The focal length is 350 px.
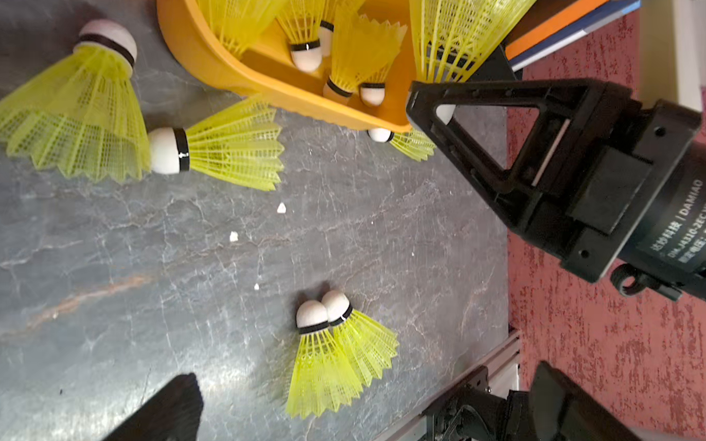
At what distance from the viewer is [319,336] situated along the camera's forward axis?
305mm

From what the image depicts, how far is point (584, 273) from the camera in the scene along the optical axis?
12.8 centimetres

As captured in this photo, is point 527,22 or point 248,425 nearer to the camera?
point 248,425

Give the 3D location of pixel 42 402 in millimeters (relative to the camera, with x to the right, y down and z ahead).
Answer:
(-160, 87, 193)

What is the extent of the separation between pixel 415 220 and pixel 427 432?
27.0 centimetres

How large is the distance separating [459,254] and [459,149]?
436 mm

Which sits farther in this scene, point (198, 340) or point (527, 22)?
point (527, 22)

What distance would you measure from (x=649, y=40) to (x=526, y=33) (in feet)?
1.253

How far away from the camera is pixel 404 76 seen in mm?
357

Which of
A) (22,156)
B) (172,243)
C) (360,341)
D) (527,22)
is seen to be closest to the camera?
(22,156)

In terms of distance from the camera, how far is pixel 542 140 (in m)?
0.139

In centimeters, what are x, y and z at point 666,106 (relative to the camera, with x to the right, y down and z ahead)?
(10.3, -3.5, 10.7)

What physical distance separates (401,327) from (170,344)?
0.909 ft

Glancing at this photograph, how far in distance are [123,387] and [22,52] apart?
18.1 centimetres

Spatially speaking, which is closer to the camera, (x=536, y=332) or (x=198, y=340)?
(x=198, y=340)

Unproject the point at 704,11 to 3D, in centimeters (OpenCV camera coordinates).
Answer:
(13.9, -7.8, 12.6)

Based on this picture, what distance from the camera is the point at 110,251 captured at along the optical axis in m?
0.212

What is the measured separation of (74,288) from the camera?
20.0cm

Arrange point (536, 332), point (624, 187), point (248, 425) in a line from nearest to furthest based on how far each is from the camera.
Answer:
point (624, 187) → point (248, 425) → point (536, 332)

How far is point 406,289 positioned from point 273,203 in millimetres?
227

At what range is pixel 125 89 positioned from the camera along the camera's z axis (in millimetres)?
181

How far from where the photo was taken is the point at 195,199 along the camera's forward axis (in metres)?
0.248

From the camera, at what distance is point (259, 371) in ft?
0.957
